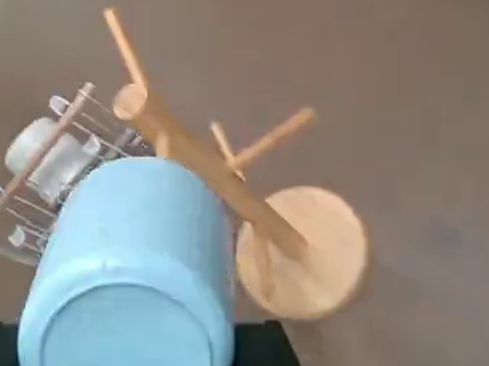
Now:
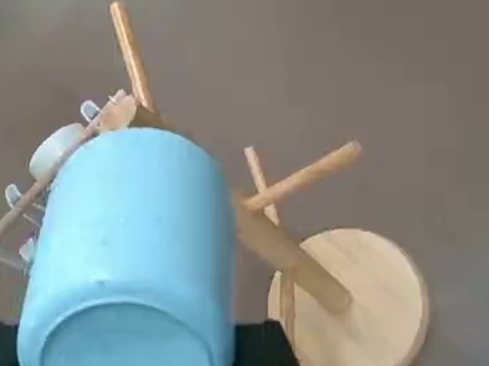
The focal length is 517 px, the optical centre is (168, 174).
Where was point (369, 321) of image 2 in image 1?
[323, 261]
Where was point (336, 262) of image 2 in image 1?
[290, 217]
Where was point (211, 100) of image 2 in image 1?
[162, 88]
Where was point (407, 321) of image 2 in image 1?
[353, 257]
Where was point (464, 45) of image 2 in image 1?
[377, 25]
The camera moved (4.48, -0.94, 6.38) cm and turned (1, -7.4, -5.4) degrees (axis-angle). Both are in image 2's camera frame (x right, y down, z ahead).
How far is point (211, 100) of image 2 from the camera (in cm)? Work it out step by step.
Match in image 1: (162, 88)
Lens distortion: small
Corrected for the turn = (162, 88) rotated by (-1, 7.4, 5.4) degrees = (237, 100)
Disparity in x = 237 - 211 = 26 px
Pixels from centre = 237 - 168 = 69 px
Depth = (focal length * move right - pixels from centre * move ahead) / disparity = (517 * 4.48 - 69 * 6.38) / 26 = (2316.16 - 440.22) / 26 = 1875.94 / 26 = 72.2 cm
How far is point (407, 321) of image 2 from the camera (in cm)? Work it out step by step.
Match in image 1: (353, 257)
Lens distortion: small
Corrected for the turn = (353, 257) rotated by (-1, 7.4, 5.4) degrees = (423, 293)
Disparity in y = 293 - 321 = -28 px
Pixels from centre = 293 - 174 = 119 px
Depth = (focal length * move down - pixels from centre * move ahead) / disparity = (517 * (-0.94) - 119 * 6.38) / (-28) = (-485.98 - 759.22) / (-28) = -1245.2 / (-28) = 44.5 cm
